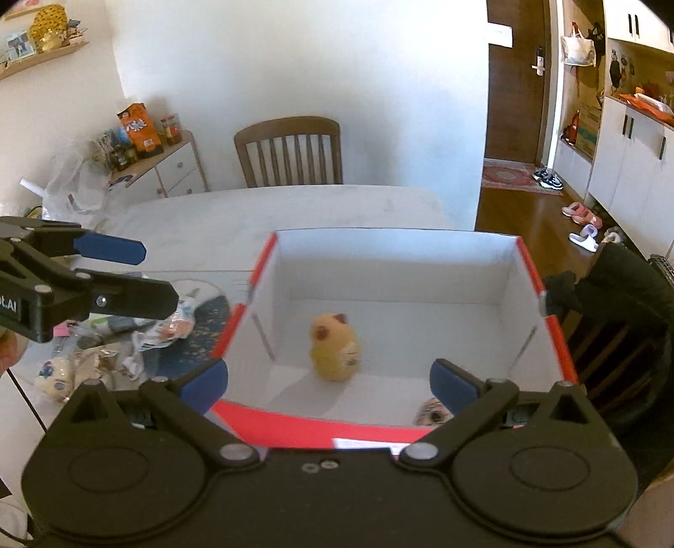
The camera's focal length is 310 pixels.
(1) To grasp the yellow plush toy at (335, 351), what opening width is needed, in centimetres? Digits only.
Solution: 4.7
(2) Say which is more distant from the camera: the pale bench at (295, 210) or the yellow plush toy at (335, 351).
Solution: pale bench
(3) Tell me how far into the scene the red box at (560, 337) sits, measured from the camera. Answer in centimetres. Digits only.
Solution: 20.0
